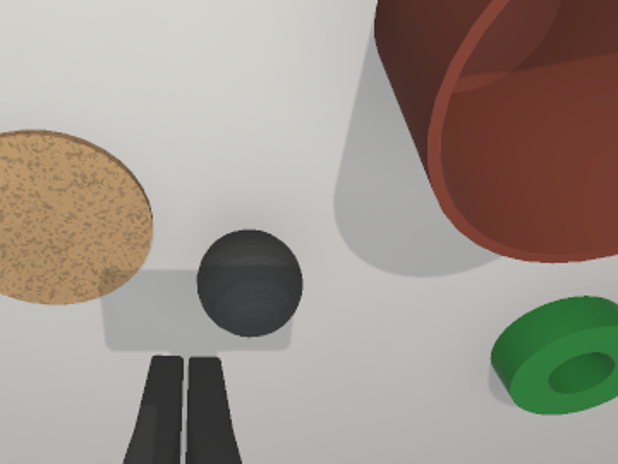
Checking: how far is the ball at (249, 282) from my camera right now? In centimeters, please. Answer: Around 19 centimeters
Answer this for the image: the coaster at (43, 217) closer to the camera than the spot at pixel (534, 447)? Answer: Yes
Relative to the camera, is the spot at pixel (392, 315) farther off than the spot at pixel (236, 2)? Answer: Yes
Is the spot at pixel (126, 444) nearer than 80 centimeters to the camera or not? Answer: Yes
